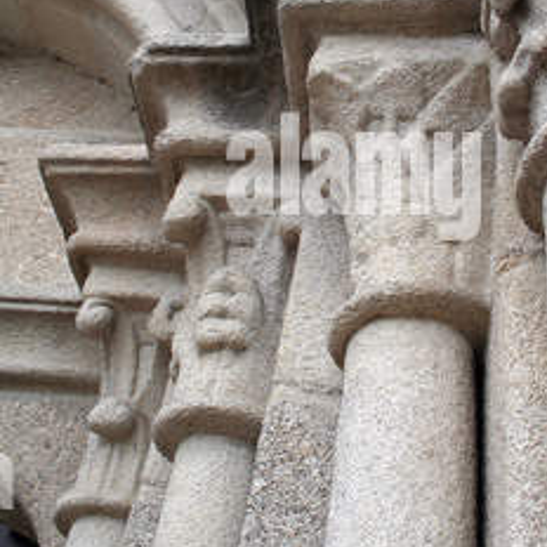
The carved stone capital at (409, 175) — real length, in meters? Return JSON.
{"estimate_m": 0.38}
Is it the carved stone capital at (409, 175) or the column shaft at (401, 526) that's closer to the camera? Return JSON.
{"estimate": "column shaft"}
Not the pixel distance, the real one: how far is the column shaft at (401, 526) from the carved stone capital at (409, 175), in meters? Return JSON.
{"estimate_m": 0.53}
